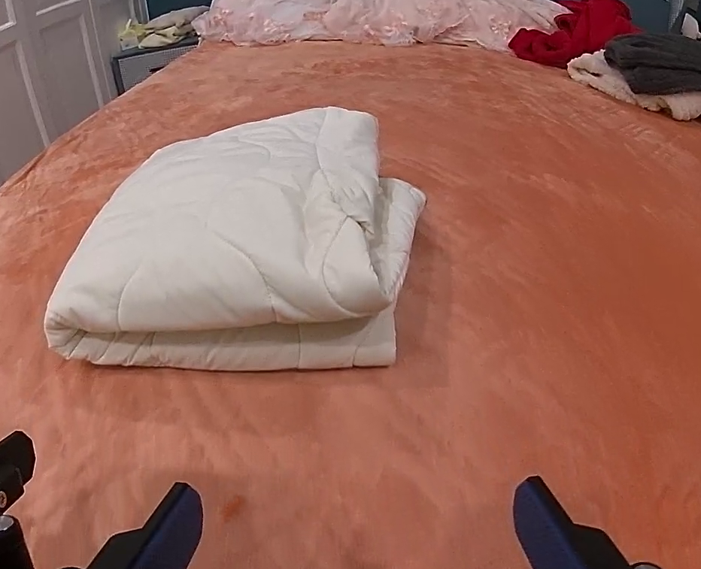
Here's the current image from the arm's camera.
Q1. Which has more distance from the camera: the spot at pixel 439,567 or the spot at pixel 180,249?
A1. the spot at pixel 180,249

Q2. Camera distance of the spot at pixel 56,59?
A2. 133.9 cm

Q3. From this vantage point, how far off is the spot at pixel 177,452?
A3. 27.0 cm

